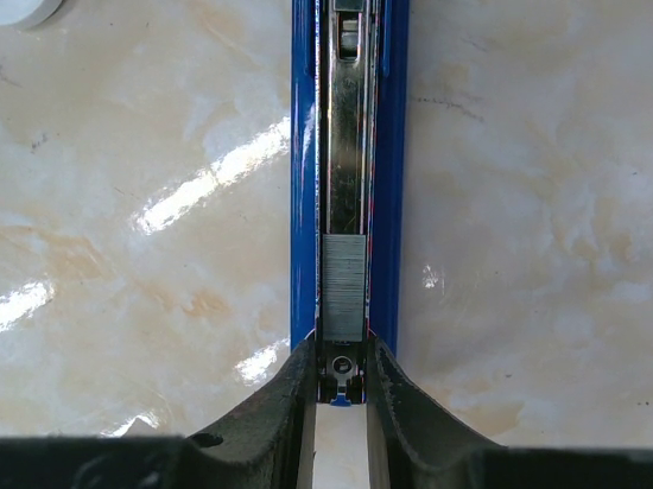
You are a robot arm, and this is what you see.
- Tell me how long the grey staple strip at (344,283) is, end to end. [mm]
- Approx. 32 millimeters.
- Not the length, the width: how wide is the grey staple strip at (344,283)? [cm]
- Approx. 1.2 centimeters.
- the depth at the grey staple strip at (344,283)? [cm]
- Approx. 13.5 centimeters.
